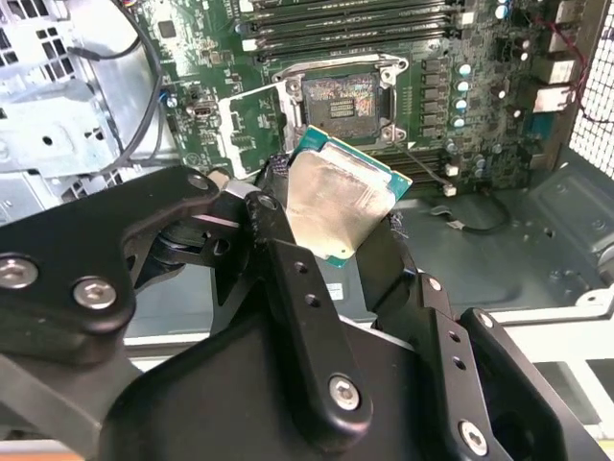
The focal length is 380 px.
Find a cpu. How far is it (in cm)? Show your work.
Pixel: (339, 199)
Opposite edges: (288, 174), (376, 224)
Apparent size = √((376 − 288)² + (224 − 174)²) = 101 px
True size ≈ 3.9 cm
Distance from the camera = focal length × true size / apparent size = 380 × 3.9 / 101 = 14.7 cm
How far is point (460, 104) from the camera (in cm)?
29.2
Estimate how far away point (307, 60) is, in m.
0.282
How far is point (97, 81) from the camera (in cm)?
30.7
